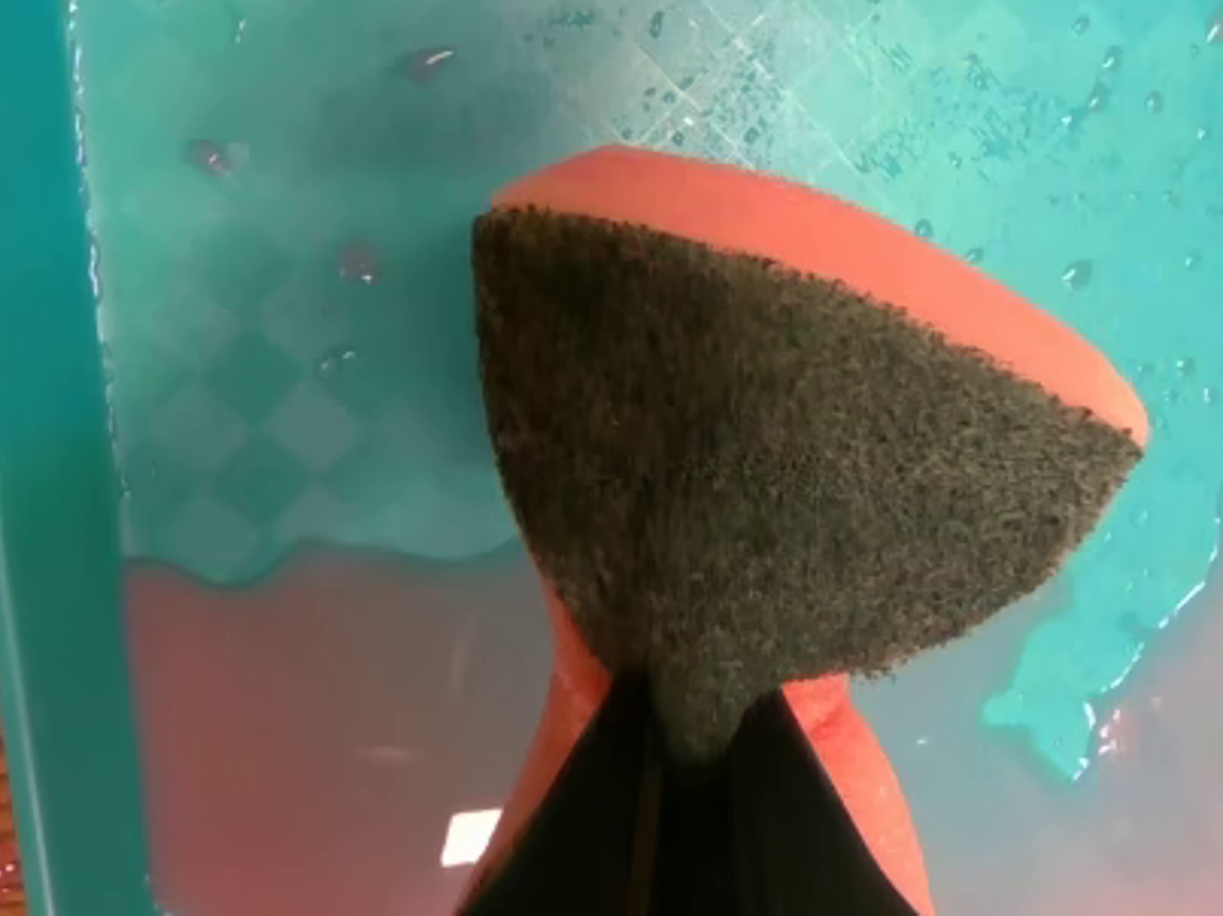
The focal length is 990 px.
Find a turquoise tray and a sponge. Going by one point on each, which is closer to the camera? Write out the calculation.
Turquoise tray: at (277, 25), depth: about 15.1 cm
Sponge: at (817, 444), depth: about 7.6 cm
Depths: 7.6 < 15.1
Closer: sponge
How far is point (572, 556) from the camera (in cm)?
8.2
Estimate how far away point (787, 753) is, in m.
0.074
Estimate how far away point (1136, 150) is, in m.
0.177
